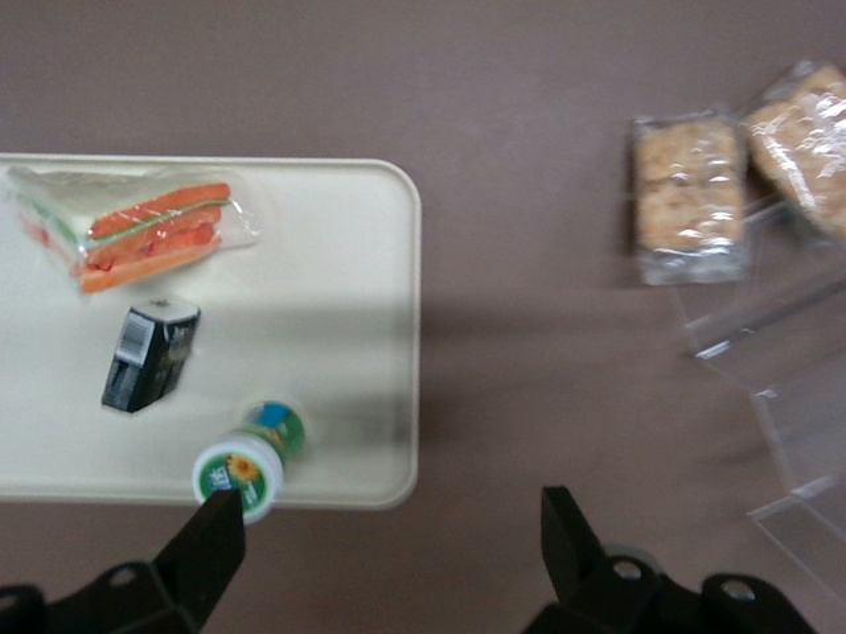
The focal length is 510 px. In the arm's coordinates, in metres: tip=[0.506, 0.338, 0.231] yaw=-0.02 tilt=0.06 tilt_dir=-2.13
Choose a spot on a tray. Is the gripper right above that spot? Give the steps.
Tray: at (331, 263)
Going straight down, the gripper lands at: (427, 331)
Offset right in the image ≈ -0.070 m
Offset up in the image ≈ 0.054 m
Image right, in the arm's axes = (cos(yaw), sin(yaw)) = (cos(-0.02), sin(-0.02)) = (1.000, -0.020)
Image up, in the arm's axes = (-sin(yaw), cos(yaw)) = (0.020, 1.000)
Move = offset right × image right + offset up × image up = -0.070 × (1.000, -0.020) + 0.054 × (0.020, 1.000) = (-0.069, 0.055) m
New position = tip + move = (0.506, 0.338) + (-0.069, 0.055) = (0.437, 0.393) m
Length of the move = √((-0.069)² + 0.055²) = 0.088 m
Lined up (within 0.02 m)? 0.088 ≥ 0.02, so no
